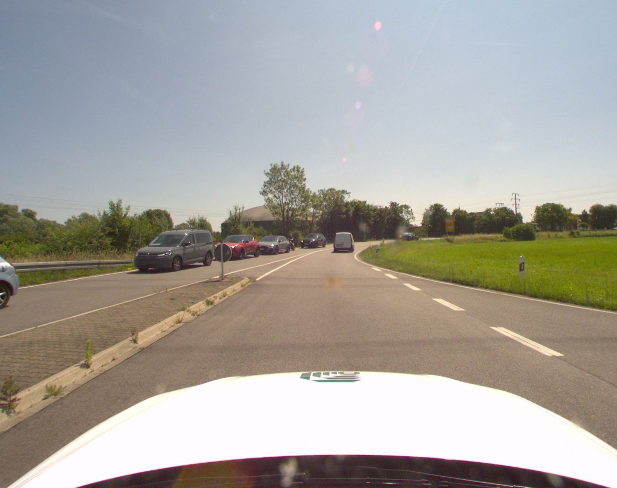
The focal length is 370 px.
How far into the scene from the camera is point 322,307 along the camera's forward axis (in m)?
7.96

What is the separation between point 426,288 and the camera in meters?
11.0

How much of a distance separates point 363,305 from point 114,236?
25847 mm

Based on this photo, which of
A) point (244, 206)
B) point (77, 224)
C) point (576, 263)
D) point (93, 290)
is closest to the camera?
point (93, 290)

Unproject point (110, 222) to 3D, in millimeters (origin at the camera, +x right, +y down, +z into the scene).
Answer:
(-14835, -1622, 28236)

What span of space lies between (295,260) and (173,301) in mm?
14571

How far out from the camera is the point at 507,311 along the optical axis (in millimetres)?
7320

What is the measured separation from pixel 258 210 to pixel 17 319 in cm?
6916

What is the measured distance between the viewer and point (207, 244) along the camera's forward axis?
18749 mm

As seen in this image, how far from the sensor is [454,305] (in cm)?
802

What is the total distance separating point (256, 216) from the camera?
7351 centimetres

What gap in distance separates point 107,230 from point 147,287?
19637 mm

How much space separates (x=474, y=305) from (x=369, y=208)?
58710 mm

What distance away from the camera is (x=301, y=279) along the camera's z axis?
13.1 m

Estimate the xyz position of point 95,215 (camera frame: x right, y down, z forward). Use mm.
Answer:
(-16523, -2208, 29222)

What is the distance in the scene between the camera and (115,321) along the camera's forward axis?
254 inches

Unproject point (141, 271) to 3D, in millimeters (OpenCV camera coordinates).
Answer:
(-7246, 1174, 16429)

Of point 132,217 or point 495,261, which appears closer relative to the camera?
point 495,261

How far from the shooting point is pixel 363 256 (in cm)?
2521

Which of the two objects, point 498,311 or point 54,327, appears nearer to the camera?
point 54,327

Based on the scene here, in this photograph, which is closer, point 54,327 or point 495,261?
point 54,327

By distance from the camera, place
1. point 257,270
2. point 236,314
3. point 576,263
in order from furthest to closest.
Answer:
point 576,263 → point 257,270 → point 236,314

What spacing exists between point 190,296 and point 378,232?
6853cm
